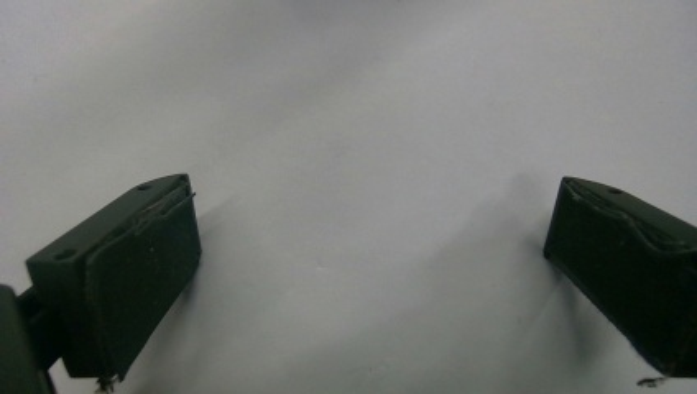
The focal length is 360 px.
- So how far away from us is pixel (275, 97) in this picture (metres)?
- 0.118 metres.
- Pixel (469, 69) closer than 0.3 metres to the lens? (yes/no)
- Yes.
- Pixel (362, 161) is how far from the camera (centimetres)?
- 10.9 centimetres.
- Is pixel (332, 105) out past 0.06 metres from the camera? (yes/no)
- Yes.
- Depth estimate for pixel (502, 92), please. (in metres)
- 0.121 metres.
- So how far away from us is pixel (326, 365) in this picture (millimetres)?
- 87 millimetres.
